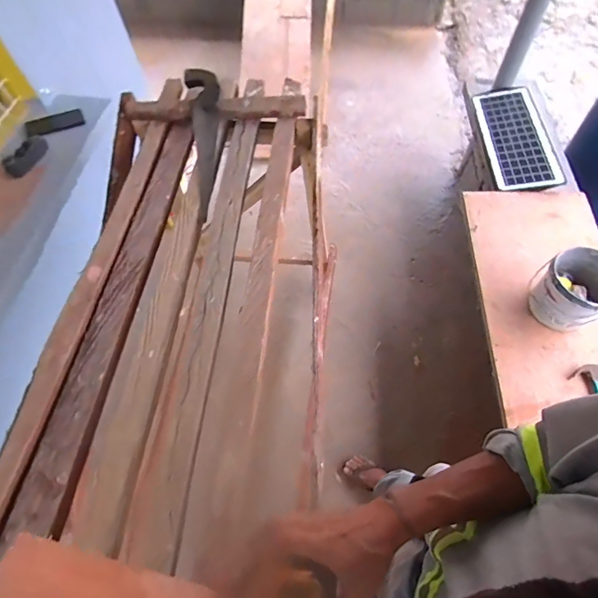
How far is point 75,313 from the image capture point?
0.694 metres

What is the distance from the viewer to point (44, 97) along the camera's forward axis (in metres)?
1.255

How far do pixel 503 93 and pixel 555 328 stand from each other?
4.028 feet

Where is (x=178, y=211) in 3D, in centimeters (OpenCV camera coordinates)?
(-26.1, -19.2, 82.5)

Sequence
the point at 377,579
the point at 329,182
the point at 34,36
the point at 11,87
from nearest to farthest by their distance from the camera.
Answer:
the point at 377,579 < the point at 11,87 < the point at 34,36 < the point at 329,182

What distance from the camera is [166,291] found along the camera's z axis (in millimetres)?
706

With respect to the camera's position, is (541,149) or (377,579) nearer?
(377,579)

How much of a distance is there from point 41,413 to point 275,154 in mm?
686

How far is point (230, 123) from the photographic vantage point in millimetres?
991

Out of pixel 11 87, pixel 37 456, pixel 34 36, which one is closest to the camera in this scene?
pixel 37 456

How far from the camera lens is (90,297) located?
715 mm

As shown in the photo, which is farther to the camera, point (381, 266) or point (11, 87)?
point (381, 266)

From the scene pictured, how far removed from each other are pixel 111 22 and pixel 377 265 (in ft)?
5.047

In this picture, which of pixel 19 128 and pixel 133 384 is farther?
pixel 19 128

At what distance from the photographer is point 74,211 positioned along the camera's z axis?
45.45 inches

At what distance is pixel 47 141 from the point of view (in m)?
1.173

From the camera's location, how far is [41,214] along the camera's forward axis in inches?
43.90

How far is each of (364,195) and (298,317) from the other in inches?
35.28

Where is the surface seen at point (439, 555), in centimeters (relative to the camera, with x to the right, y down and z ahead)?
(15.8, 28.6, 40.1)

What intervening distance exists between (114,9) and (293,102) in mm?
1217

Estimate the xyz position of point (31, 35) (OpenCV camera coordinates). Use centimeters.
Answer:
(-95.8, -94.9, 140.0)

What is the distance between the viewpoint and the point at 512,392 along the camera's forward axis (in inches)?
38.96

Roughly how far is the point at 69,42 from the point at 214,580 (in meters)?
1.861
